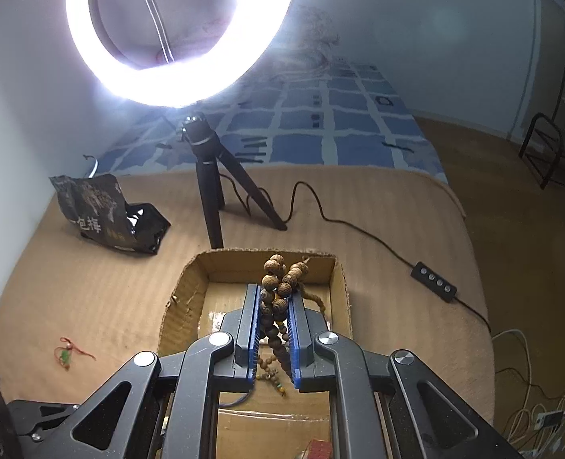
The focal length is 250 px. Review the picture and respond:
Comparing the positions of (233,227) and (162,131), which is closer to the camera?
(233,227)

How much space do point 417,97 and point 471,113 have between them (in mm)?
426

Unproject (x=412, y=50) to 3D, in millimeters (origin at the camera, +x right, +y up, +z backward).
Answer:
(747, 1001, -968)

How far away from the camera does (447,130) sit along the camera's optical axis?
1.183 meters

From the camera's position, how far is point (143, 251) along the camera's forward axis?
0.339 metres

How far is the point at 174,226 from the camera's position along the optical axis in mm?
382

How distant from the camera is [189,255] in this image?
13.52 inches

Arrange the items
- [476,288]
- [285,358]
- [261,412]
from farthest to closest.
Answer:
1. [476,288]
2. [261,412]
3. [285,358]

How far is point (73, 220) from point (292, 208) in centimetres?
41.2

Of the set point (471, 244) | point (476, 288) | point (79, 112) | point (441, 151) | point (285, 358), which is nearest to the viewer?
point (285, 358)

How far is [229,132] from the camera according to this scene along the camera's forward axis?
602 mm

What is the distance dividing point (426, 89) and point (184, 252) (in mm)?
1566

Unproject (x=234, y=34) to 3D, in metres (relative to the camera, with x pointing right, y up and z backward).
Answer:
(-0.032, 0.135, -0.129)

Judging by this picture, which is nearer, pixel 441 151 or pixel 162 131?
pixel 162 131

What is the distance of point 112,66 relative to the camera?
167 millimetres

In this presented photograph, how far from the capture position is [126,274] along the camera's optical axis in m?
0.326

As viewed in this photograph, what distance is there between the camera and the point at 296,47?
72.6cm

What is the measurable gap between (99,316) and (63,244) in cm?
24.6

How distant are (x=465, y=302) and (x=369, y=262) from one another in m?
0.152

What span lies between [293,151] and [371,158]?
0.165 m

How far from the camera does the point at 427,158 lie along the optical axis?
46.6cm

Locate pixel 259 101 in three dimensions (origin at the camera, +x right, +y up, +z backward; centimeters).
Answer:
(-7.1, 41.9, -72.6)
